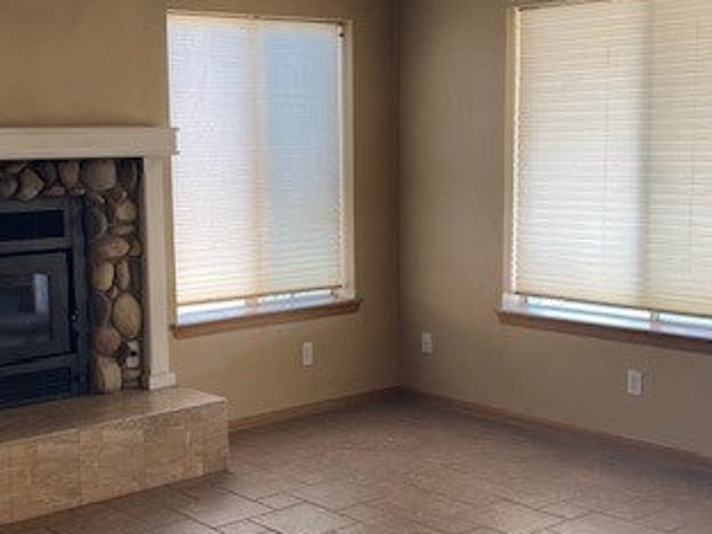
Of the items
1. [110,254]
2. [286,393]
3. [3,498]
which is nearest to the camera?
[3,498]

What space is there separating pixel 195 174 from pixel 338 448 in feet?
4.95

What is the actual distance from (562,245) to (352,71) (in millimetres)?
1449

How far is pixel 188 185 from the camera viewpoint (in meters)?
5.23

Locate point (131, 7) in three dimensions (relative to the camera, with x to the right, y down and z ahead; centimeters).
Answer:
(-103, -119, 488)

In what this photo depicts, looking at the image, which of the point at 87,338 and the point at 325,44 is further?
the point at 325,44

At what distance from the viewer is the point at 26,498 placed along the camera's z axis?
414cm

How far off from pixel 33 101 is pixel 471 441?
2.65 metres

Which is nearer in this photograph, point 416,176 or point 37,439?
point 37,439

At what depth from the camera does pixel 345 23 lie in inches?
230

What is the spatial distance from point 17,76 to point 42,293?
954 mm

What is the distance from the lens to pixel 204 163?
5.28 metres

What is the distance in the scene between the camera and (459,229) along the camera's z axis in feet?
19.4

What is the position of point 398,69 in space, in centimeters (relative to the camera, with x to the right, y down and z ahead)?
(23, -110, 608)

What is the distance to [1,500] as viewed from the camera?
4.07 m

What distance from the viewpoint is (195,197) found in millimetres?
5267

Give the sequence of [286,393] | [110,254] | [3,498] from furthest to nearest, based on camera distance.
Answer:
[286,393] > [110,254] > [3,498]

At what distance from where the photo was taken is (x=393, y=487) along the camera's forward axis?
15.4 ft

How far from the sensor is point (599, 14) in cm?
522

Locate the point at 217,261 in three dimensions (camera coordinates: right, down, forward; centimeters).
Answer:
(-70, -3, 540)

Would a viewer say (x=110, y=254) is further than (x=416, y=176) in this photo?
No

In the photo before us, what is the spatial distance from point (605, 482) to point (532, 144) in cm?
172

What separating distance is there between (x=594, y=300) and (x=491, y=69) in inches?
50.4
